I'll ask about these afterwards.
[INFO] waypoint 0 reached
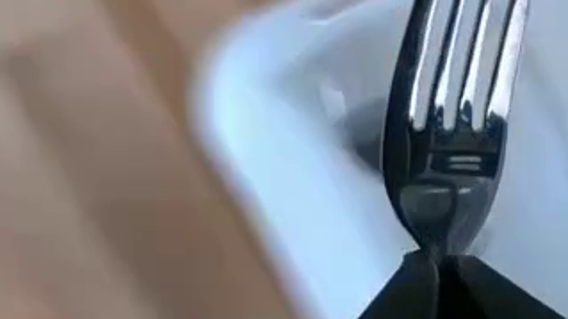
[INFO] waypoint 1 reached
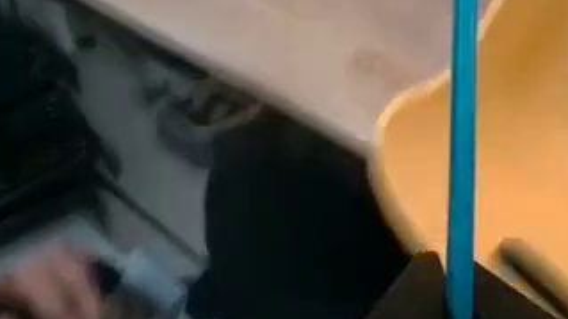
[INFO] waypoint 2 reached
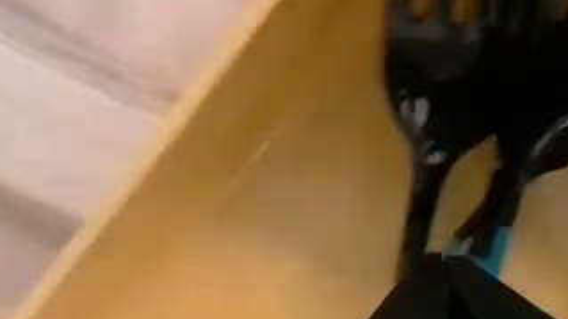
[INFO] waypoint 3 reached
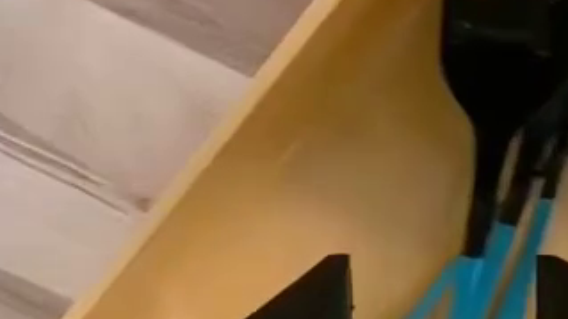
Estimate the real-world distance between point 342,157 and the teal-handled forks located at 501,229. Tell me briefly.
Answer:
The distance is about 4.7 cm.
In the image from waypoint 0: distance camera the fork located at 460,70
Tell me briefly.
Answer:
It's 11.2 cm away.
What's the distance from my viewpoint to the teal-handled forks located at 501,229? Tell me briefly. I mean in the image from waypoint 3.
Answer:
I'd say 14.6 cm.
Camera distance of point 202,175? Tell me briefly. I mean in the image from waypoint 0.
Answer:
Roughly 22.3 cm from the viewpoint.
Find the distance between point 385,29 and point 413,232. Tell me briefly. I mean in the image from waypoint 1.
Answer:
Approximately 12.5 cm.
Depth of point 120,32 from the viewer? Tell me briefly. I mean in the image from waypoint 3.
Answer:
Point 120,32 sits about 15.7 cm away.
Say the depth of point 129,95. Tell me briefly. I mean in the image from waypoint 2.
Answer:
The camera is 15.6 cm from point 129,95.
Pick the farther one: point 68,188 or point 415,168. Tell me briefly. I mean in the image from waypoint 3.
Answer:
The farther one is point 68,188.
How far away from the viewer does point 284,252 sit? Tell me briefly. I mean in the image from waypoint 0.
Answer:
Roughly 22.5 cm.
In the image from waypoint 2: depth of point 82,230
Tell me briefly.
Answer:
Approximately 16.7 cm.
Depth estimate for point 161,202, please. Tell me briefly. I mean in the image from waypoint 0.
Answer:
It's 22.1 cm away.
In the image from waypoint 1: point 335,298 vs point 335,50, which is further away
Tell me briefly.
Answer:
Point 335,298, it's more distant.
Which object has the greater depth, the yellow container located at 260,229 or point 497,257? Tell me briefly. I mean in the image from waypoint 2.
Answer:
the yellow container located at 260,229
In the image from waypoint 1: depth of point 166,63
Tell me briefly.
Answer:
I'd estimate 42.2 cm.
